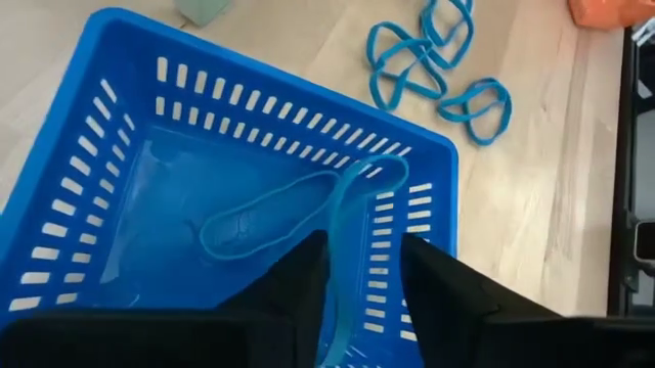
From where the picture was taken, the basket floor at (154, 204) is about 0.152 m away.
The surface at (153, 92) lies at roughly 0.138 m from the camera.
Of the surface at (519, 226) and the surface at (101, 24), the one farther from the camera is the surface at (519, 226).
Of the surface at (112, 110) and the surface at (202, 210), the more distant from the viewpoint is the surface at (202, 210).
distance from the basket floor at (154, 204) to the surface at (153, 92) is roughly 0.050 m
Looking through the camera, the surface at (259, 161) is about 0.178 m away.
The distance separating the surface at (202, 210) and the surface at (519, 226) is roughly 0.242 m.
